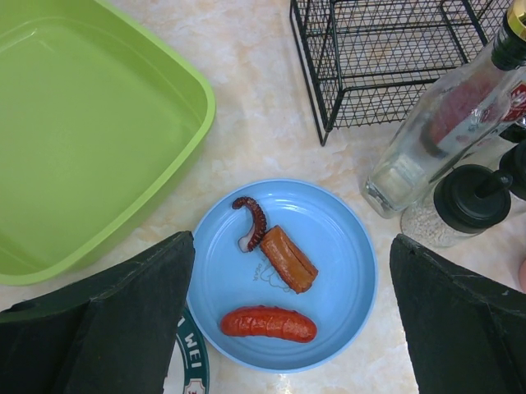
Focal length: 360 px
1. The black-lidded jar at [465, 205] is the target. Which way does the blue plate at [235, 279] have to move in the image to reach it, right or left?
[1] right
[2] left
[1]
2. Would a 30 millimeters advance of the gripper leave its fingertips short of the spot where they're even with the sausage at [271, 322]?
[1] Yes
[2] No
[1]
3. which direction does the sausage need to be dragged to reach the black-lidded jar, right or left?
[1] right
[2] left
[1]
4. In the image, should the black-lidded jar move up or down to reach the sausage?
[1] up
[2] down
[2]
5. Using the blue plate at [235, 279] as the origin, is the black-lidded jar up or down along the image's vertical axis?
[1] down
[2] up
[2]
